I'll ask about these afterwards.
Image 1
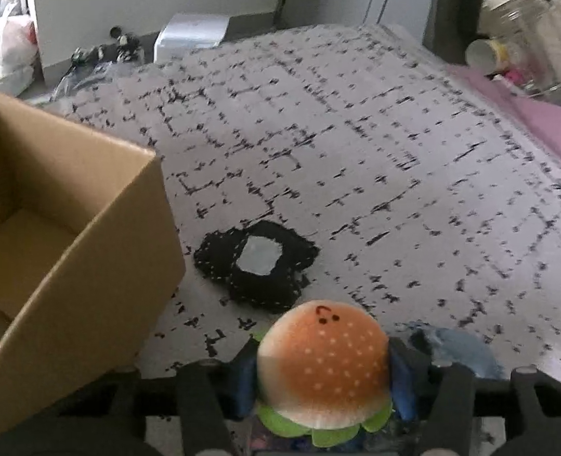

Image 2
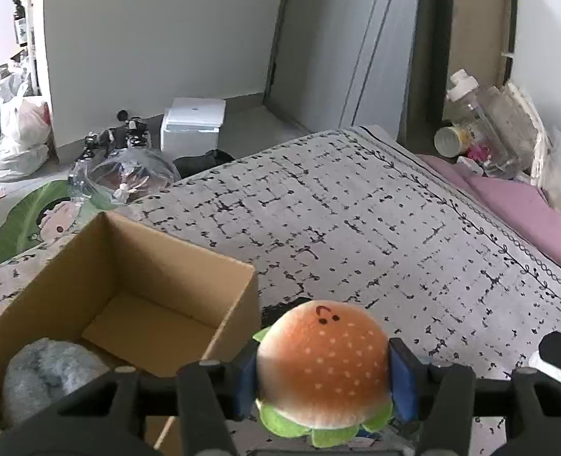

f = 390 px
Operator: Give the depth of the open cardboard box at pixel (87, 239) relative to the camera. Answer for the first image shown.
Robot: 11.8 centimetres.
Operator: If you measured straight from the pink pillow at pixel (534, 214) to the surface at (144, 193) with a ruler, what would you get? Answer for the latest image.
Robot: 96.7 centimetres.
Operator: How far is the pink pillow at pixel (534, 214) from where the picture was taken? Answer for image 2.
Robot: 53.2 centimetres.
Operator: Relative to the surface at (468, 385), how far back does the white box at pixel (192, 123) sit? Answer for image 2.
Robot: 115.2 centimetres.
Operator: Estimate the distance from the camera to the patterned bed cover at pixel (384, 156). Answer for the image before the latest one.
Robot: 29.8 centimetres.
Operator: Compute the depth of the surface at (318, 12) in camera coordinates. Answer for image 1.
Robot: 123.2 centimetres.
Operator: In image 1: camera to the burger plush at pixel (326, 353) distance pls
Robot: 10.9 centimetres.
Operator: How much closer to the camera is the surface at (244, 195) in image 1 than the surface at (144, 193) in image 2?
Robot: 80.3 centimetres.
